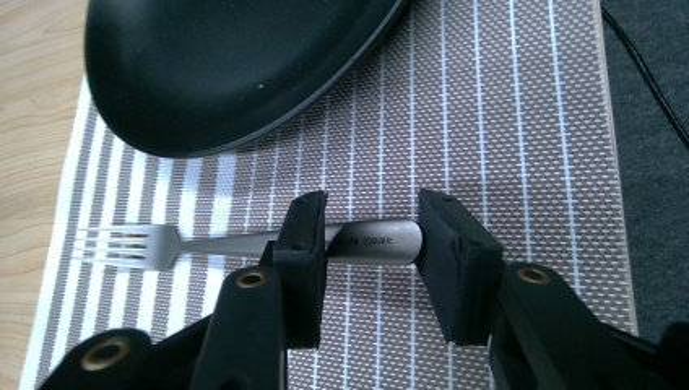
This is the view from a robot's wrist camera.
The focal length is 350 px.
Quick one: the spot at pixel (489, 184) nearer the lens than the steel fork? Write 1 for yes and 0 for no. 1
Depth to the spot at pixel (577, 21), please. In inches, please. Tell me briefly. Close to 5 inches.
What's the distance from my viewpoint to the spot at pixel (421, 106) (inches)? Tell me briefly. The camera is 6 inches from the spot at pixel (421, 106).
